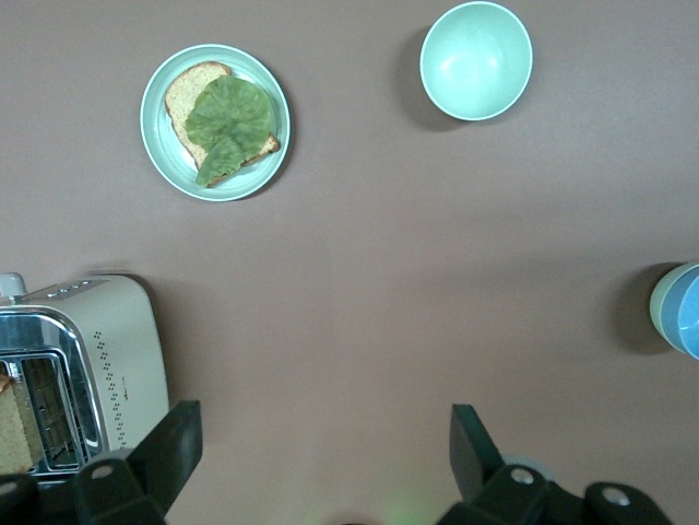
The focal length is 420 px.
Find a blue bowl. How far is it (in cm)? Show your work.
Pixel: (476, 57)
Edges: (421, 60), (532, 60)
Apparent size = 532 − 421 = 111 px
Physical size ≈ 13.4 cm
Distance = focal length × physical size ÷ apparent size = 420 × 13.4 ÷ 111 = 50.7 cm
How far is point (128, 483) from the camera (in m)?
0.100
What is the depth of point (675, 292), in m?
0.543
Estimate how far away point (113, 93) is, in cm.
57.4
